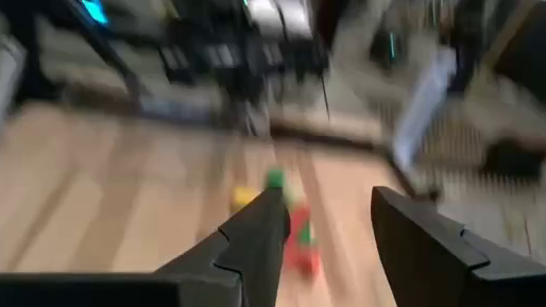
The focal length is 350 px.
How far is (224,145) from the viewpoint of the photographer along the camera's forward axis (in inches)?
26.74

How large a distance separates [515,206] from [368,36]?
2665 mm

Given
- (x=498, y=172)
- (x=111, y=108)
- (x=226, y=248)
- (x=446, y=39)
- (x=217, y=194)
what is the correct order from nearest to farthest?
(x=226, y=248) < (x=217, y=194) < (x=111, y=108) < (x=498, y=172) < (x=446, y=39)

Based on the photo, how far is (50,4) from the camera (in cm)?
57.2

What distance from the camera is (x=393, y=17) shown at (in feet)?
13.167

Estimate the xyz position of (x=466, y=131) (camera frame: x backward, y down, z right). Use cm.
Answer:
(-295.5, -19.8, 173.3)

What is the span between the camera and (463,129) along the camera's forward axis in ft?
9.808

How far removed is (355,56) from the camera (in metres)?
4.406

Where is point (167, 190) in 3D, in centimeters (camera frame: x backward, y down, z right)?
(-53.8, 5.6, -15.8)

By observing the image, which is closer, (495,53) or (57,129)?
(57,129)

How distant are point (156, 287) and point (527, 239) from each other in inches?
105.31

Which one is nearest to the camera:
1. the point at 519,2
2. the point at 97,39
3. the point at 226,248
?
the point at 226,248

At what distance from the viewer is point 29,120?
0.600 m

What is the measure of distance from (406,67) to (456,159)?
1.927 meters

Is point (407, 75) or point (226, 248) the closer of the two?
point (226, 248)

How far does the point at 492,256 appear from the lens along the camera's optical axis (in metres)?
0.061

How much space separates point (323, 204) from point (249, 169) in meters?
0.147

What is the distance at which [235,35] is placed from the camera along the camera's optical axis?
514 mm

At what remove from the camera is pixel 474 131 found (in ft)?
9.571

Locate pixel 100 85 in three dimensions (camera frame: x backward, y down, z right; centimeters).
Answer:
(-69.5, -13.3, -33.4)

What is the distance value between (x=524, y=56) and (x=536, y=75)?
20.6 centimetres

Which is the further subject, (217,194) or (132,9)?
(132,9)

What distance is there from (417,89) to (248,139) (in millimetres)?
1607
